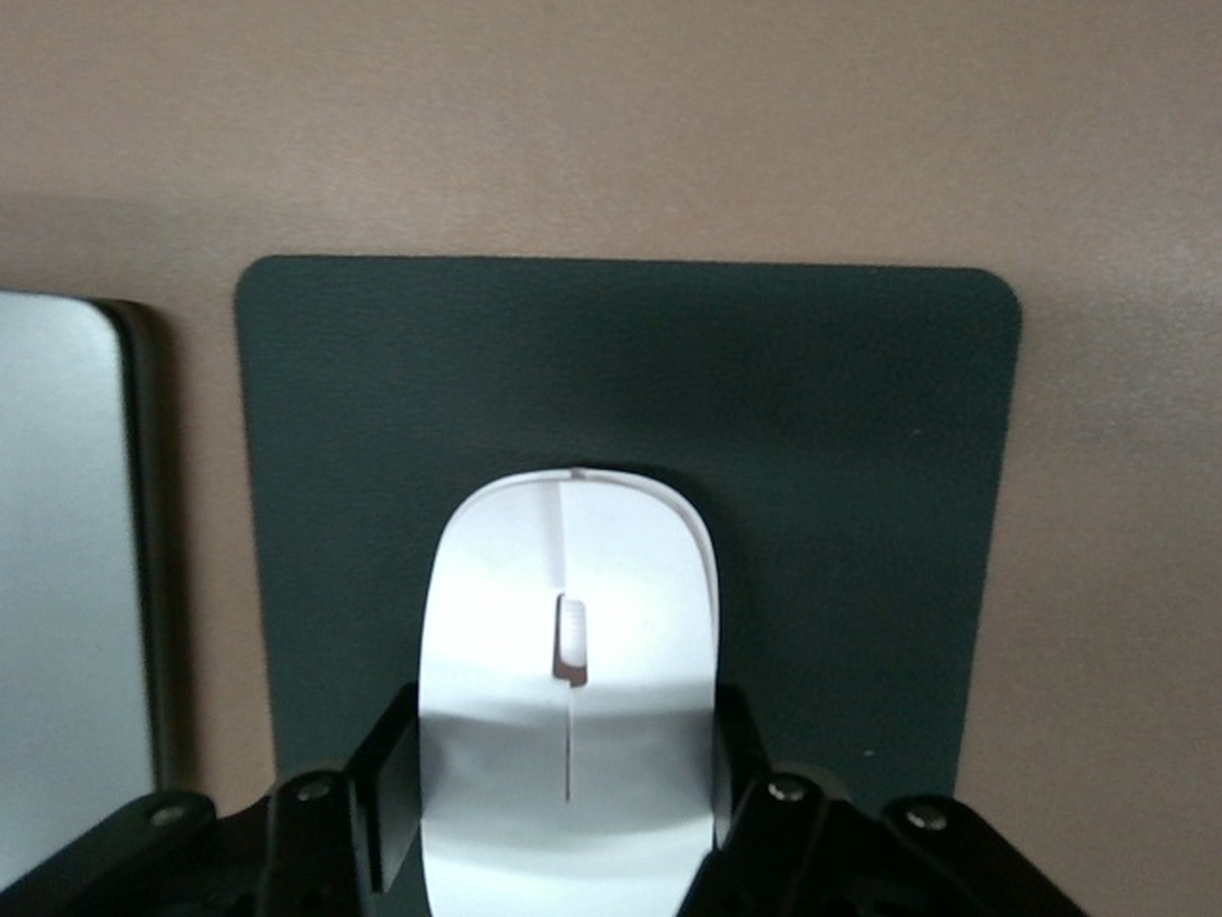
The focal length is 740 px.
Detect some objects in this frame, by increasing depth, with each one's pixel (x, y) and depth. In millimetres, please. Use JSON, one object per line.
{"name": "dark green mouse pad", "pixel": [837, 434], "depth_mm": 153}
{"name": "silver laptop", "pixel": [79, 734], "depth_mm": 172}

